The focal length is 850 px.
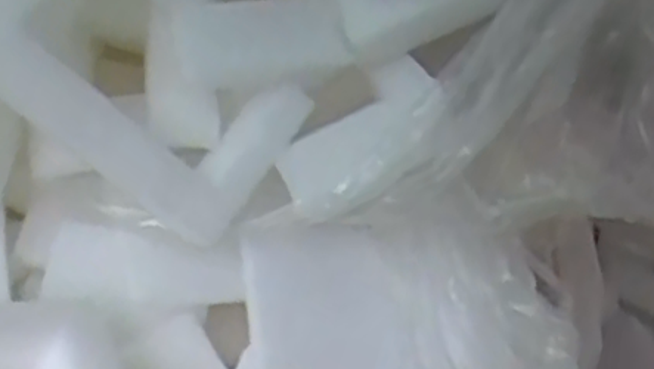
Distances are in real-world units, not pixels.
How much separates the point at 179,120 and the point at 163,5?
7.1cm

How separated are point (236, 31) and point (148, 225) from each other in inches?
5.19

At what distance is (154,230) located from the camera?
528 millimetres

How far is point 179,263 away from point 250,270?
5.1 centimetres

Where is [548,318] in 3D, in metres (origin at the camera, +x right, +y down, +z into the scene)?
(0.146, 0.088, 0.564)

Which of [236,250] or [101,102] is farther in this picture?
[236,250]

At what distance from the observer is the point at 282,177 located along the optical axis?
0.503m

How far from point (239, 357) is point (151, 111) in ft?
0.537

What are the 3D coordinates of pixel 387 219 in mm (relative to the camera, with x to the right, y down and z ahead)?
(37, 21, 517)

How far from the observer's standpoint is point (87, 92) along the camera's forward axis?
44.9cm

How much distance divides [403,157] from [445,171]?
27mm

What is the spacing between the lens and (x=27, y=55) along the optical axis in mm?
437

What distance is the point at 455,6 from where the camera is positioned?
0.625 metres

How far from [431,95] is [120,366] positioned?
23.5 centimetres

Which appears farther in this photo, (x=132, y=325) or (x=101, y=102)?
(x=132, y=325)

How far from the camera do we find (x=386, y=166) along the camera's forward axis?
19.30 inches

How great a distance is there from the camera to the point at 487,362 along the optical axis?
1.754ft

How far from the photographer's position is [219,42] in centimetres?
50.4

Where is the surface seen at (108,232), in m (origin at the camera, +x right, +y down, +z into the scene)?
(-0.137, 0.030, 0.531)

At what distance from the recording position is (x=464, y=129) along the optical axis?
1.570ft

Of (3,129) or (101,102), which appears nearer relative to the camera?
(101,102)
